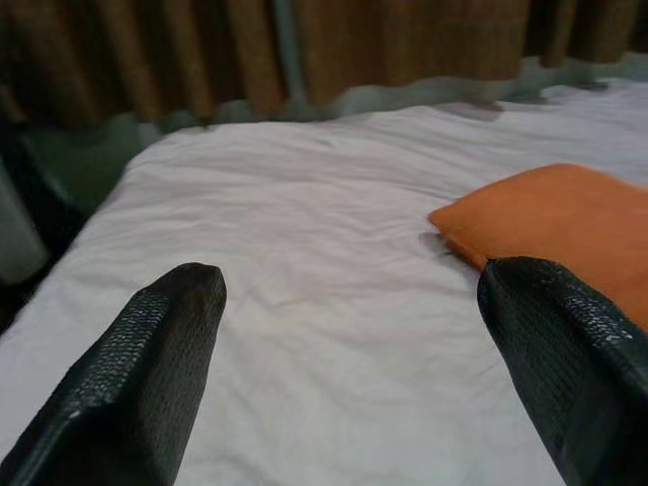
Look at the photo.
[request] Tell me how far into the scene the point at [288, 211] sits, measured from the camera. Tell me briefly.
[reply] About 0.662 metres from the camera.
[request] How far is it from the point at [241, 154] over to the point at [384, 425]? Tell me briefly.
[reply] Somewhere around 0.651 metres.
[request] What's the distance to the point at [29, 337] from the camera position? Tell me briefly.
[reply] That's 0.490 metres.
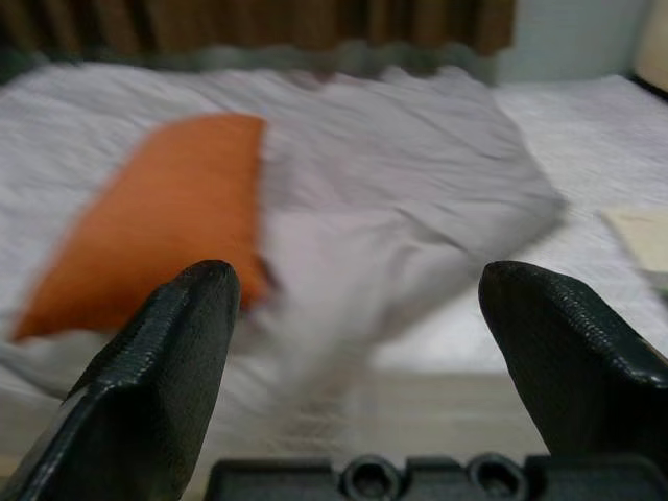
[request] Tell me how far into the scene the point at [510, 349] sits, measured from the camera. Tell me briefly.
[reply] About 0.090 metres from the camera.
[request] How far is it from the point at [307, 253] over to the point at [510, 349]? Tell me briefly.
[reply] Somewhere around 0.371 metres.
[request] What's the distance to the point at [272, 466] from the camera position? Tell me briefly.
[reply] That's 0.053 metres.
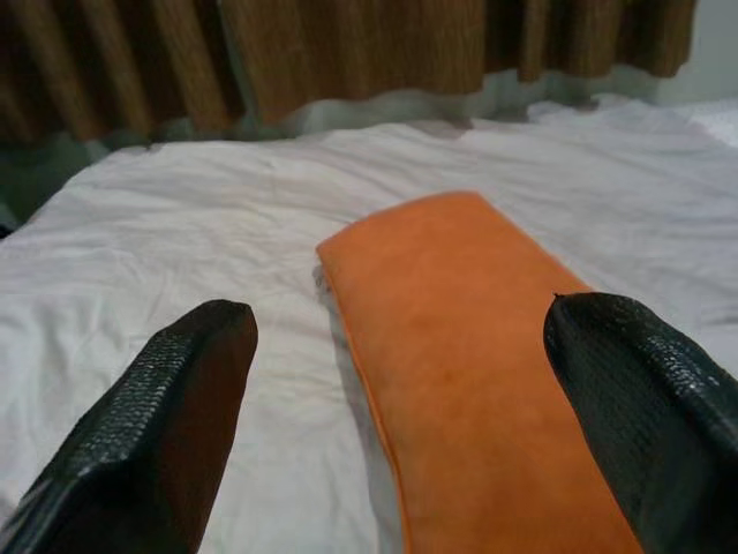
[request] Tell me how far into the scene the point at [480, 132] sits, measured from the camera. Tell me briefly.
[reply] About 0.949 metres from the camera.
[request] How far is it from the point at [231, 514] over to the point at [389, 446]? Tell me briefly.
[reply] Somewhere around 0.137 metres.
[request] What's the distance to the point at [712, 331] from the camera position? Tell me briefly.
[reply] That's 0.432 metres.
